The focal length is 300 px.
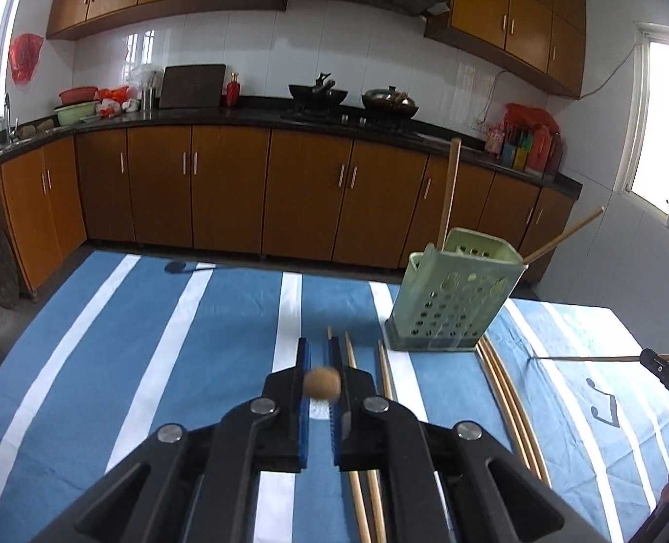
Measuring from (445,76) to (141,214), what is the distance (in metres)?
2.049

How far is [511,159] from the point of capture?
67.37 inches

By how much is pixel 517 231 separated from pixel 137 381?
1.928 meters

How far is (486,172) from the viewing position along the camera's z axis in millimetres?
1400

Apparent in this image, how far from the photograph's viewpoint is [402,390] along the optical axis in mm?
302

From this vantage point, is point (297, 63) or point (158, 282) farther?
point (297, 63)

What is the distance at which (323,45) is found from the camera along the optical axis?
1459 mm

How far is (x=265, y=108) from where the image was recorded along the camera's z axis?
155.5 cm

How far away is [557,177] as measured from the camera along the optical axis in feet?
5.364

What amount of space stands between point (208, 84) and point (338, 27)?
875mm

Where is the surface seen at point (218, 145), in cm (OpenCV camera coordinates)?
(-52.8, -58.7, 122.7)

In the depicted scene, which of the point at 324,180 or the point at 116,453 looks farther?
the point at 324,180

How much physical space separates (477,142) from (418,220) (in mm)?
925

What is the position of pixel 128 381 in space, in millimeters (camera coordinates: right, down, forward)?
(-205, 111, 235)

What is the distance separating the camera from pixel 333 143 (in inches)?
50.64

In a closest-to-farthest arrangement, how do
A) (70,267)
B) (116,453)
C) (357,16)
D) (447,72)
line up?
(116,453)
(70,267)
(357,16)
(447,72)

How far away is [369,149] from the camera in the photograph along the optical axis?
1.316 m

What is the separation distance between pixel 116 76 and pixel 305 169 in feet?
5.342

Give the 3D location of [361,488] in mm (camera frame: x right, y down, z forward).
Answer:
(25, 180, 202)

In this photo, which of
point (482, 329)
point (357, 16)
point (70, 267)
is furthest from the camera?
point (357, 16)

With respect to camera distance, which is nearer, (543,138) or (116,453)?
(116,453)

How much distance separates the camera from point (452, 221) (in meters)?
1.546

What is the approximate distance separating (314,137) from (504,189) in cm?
107.3
